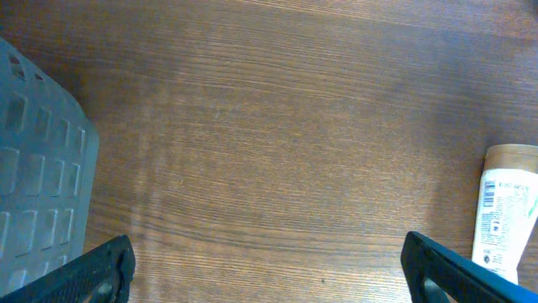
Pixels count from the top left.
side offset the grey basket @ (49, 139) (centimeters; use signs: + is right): -16
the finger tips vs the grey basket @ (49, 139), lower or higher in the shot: lower
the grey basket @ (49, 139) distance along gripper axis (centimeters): 11
